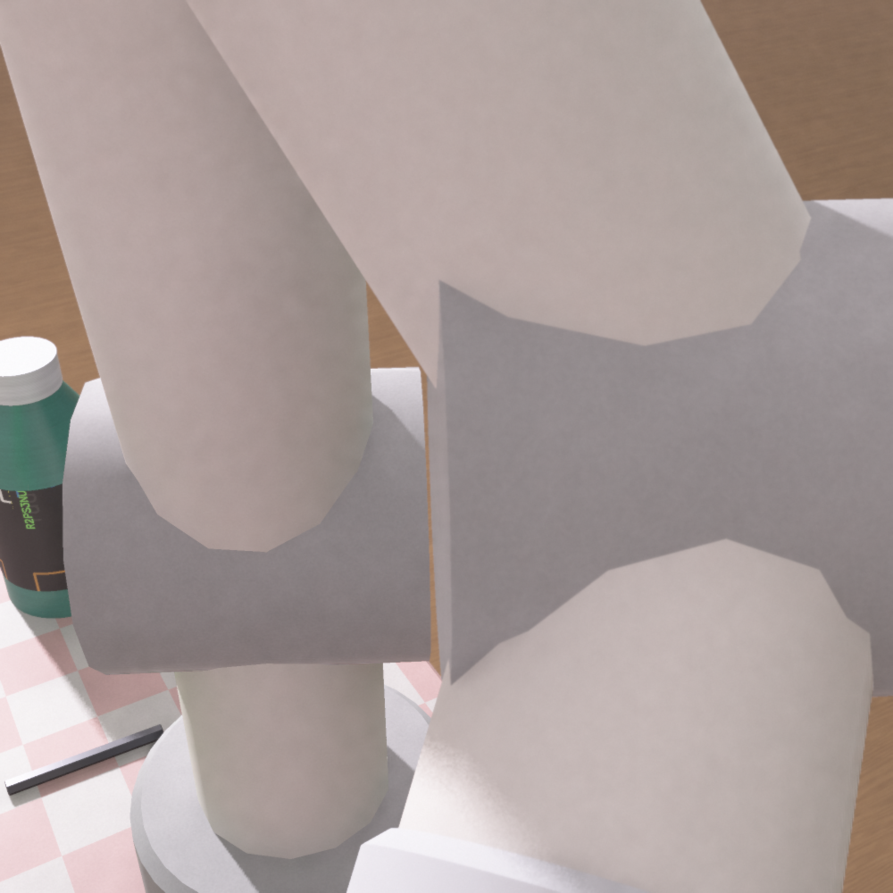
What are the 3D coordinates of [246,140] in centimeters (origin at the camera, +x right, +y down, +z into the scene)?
(-3.4, -5.1, 19.7)

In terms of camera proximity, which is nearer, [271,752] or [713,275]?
[713,275]

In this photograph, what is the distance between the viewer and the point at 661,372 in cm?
15.1

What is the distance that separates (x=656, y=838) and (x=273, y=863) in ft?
0.786

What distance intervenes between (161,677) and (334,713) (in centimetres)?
16.0

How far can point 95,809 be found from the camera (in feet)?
1.344

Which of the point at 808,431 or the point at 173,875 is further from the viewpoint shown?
the point at 173,875

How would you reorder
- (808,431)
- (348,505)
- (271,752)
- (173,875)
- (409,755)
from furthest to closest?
(409,755) → (173,875) → (271,752) → (348,505) → (808,431)

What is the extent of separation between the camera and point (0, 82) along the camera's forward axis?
392.3 cm

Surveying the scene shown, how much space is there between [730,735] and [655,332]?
2.02 inches

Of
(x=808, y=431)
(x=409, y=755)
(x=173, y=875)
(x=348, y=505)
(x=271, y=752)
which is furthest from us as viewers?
(x=409, y=755)

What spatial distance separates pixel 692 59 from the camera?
15.1cm

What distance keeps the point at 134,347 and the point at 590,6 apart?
0.410ft

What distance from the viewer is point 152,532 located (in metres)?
0.278

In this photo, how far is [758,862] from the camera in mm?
139

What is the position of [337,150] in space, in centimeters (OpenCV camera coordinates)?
(-1.4, -3.9, 15.3)

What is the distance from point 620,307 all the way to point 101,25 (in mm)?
92

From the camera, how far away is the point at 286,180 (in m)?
0.207

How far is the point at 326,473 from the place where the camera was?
27.0cm

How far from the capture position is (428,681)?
1.509 feet

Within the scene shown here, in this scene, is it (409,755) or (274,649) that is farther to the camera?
(409,755)

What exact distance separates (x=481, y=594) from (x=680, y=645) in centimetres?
2.6

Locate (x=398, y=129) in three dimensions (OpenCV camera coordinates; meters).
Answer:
(-0.006, -0.040, 0.146)
